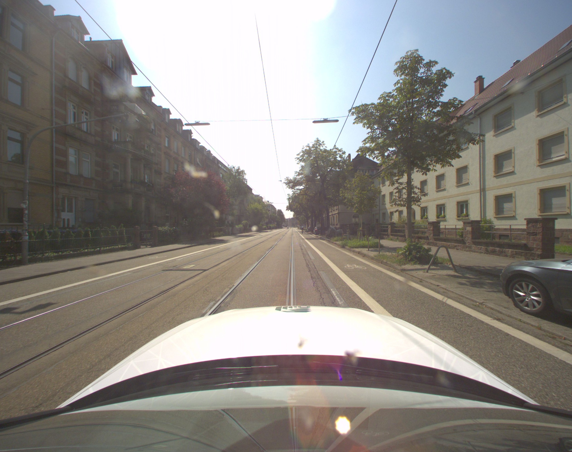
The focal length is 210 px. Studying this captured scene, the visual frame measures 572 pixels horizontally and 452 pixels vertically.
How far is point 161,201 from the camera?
92.2 feet

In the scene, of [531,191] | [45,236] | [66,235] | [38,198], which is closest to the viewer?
[45,236]

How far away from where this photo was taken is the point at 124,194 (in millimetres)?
19544

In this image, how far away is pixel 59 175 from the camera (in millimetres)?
15686

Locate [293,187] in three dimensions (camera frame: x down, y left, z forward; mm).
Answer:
(-5587, -521, 32759)

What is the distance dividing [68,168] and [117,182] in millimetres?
3433

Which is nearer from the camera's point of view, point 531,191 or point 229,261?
point 229,261

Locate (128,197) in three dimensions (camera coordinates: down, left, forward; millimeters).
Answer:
(-2465, 14800, 19596)

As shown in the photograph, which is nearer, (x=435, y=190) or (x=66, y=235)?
(x=66, y=235)

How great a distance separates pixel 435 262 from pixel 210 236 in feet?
85.7

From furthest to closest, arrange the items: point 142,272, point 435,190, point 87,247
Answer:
1. point 435,190
2. point 87,247
3. point 142,272

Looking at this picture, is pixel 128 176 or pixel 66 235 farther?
pixel 128 176

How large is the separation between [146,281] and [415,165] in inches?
417

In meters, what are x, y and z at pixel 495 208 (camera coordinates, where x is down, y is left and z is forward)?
(-1.16, -15.11, 15.73)

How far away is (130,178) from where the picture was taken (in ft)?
65.9

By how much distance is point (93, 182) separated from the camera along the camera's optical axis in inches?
723

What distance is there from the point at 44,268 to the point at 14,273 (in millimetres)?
835

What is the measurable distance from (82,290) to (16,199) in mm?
14740

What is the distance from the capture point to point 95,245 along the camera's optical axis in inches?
495

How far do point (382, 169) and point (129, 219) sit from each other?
18.7 meters

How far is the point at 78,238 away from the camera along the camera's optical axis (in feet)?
38.1

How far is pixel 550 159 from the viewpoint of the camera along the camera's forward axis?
12.5 m

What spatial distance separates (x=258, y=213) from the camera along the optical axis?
67.0 metres
